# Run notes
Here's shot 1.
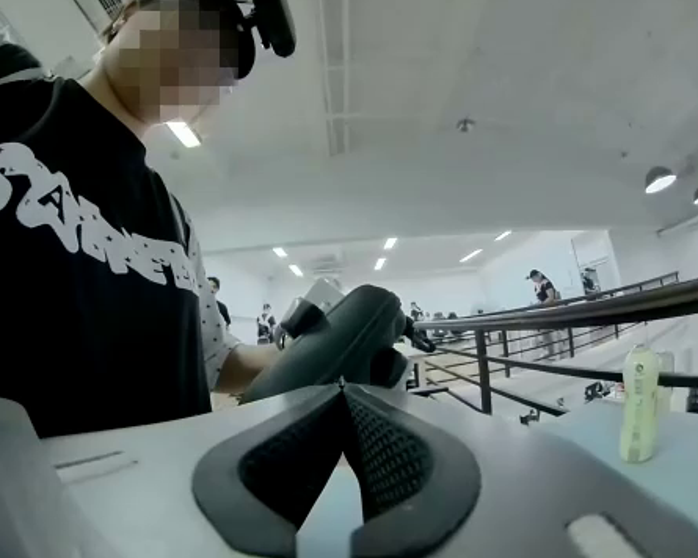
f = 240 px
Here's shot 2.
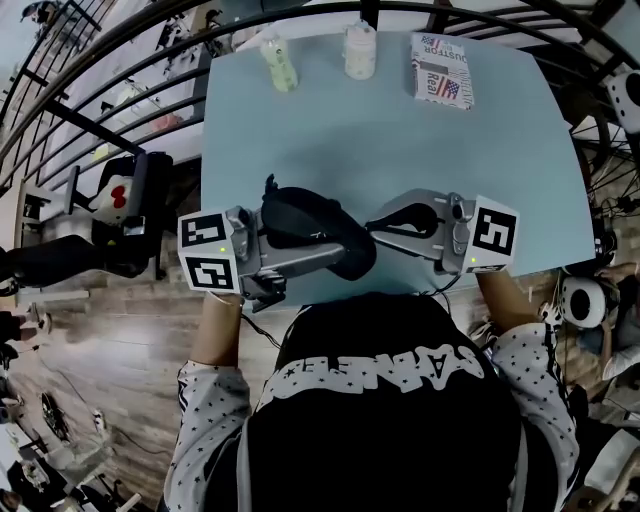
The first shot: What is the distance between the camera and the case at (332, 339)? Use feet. 0.4 ft
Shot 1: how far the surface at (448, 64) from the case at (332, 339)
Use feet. 10.5 ft
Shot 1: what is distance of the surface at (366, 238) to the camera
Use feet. 10.4 ft
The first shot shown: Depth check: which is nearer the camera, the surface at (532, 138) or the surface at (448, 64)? The surface at (448, 64)
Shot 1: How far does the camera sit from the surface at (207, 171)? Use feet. 10.0 ft
